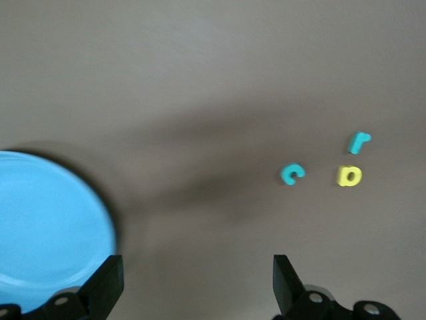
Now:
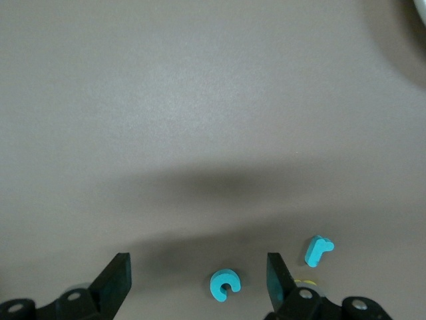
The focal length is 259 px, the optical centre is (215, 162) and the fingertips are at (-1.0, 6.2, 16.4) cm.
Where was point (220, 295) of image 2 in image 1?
[290, 180]
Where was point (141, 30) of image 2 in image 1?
out of view
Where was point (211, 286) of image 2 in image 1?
[282, 175]
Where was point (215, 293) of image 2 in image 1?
[285, 179]
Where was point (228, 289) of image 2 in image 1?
[296, 176]
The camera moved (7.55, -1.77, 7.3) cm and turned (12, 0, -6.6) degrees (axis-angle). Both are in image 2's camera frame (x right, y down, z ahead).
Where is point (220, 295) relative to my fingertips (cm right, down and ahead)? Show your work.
Same point in image 1: (290, 180)
Lens distortion: small
Corrected for the turn = (290, 180) rotated by (-12, 0, 6.6) degrees = (287, 245)
Shift in x = 287 − 220 = 67 px
Pixels from centre = 287 − 215 = 72 px
Depth = (focal length × move right − pixels from centre × move ahead) / shift = (259 × 7.55 − 72 × 7.3) / 67 = (1955.45 − 525.6) / 67 = 1429.85 / 67 = 21.3 cm
Right of the camera = (x − centre x) × depth / focal length = (220 − 215) × 21.3 / 259 = 0.4 cm
Down from the camera = (y − centre y) × depth / focal length = (295 − 162) × 21.3 / 259 = 10.9 cm
Offset = (right, down, depth) − fingertips = (0.4, 10.9, 21.3) − (-1.0, 6.2, 16.4) = (1.4, 4.7, 4.9) cm
Between the fingers? no
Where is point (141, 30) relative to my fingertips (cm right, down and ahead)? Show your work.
Same point in image 1: out of view, so can't triangulate
Estimated depth ≈ 19.8 cm
Right of the camera = (x − centre x) × depth / focal length = (141 − 215) × 19.8 / 259 = -5.7 cm
Down from the camera = (y − centre y) × depth / focal length = (30 − 162) × 19.8 / 259 = -10.1 cm
Offset = (right, down, depth) − fingertips = (-5.7, -10.1, 19.8) − (-1.0, 6.2, 16.4) = (-4.7, -16.3, 3.4) cm
Between the fingers? no
